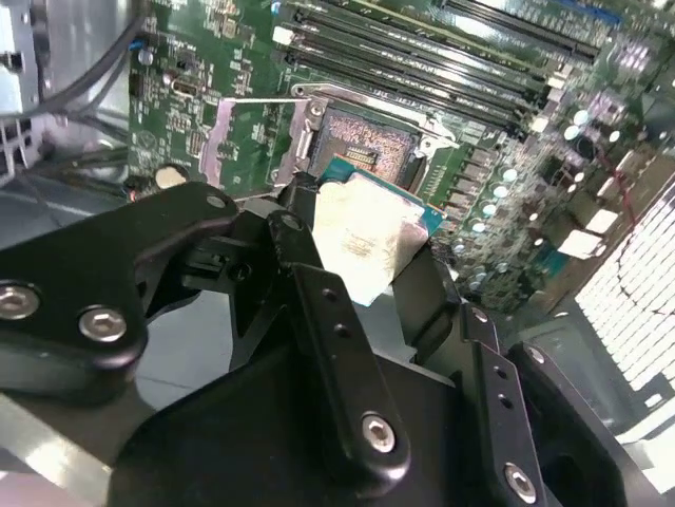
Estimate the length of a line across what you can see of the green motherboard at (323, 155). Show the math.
True size ≈ 31.8 cm
Edge pixels: (131, 155), (650, 155)
Size in the image = 650 − 131 = 519 px
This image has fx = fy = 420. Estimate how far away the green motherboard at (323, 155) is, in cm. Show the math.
Distance from the camera = focal length × true size ÷ size in the image = 420 × 31.8 ÷ 519 = 25.7 cm
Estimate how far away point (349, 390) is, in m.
0.065
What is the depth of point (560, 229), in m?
0.271
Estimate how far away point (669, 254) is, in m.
0.222
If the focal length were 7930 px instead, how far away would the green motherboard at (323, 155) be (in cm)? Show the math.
Distance from the camera = focal length × true size ÷ size in the image = 7930 × 31.8 ÷ 519 = 485.9 cm
